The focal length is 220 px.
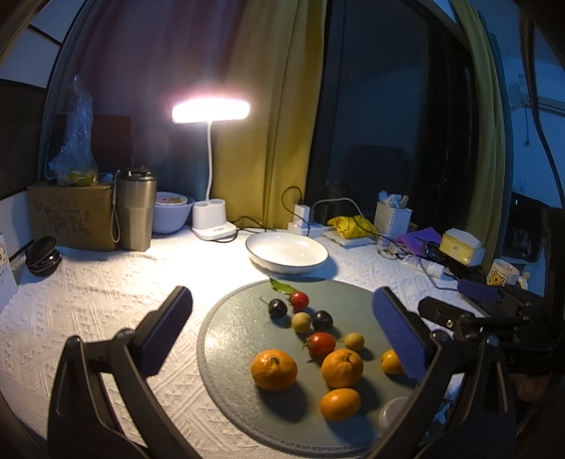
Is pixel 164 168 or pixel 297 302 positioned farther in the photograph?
pixel 164 168

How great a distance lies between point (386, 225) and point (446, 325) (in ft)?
1.882

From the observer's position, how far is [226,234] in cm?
52.5

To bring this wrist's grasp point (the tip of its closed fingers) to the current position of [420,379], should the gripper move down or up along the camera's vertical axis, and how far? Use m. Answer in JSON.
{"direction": "down", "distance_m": 0.024}

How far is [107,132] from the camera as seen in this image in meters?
0.368

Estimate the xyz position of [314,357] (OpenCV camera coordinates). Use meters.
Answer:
(0.039, 0.150, 0.218)

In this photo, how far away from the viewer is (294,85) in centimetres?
48.5

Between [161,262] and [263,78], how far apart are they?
475 mm

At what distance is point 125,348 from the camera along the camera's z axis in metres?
0.053

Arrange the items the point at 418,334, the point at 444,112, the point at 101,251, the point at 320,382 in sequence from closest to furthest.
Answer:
1. the point at 418,334
2. the point at 320,382
3. the point at 101,251
4. the point at 444,112

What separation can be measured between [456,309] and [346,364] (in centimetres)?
11.3

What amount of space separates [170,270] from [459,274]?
67.7 cm

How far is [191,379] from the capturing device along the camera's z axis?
164 millimetres

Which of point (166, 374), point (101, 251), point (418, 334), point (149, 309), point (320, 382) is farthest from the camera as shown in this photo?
point (101, 251)

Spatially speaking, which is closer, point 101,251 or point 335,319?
point 335,319

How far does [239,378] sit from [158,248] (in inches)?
13.04

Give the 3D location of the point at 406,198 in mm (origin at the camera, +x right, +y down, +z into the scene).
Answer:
(420, -100, 630)

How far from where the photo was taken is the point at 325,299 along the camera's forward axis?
33.5 centimetres

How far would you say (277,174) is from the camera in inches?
23.31

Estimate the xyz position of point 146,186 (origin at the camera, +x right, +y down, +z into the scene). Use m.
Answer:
(-0.248, -0.077, 0.337)

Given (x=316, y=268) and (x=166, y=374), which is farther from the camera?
(x=316, y=268)

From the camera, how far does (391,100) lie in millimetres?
725

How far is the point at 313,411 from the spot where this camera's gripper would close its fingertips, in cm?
14.2

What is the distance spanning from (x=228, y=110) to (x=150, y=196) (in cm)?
22.6

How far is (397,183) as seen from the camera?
2.916 ft

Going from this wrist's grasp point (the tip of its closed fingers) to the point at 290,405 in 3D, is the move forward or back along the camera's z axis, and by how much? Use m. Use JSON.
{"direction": "forward", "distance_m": 0.022}

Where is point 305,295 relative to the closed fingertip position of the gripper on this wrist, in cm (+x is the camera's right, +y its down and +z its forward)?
(3.6, 6.3, 17.1)
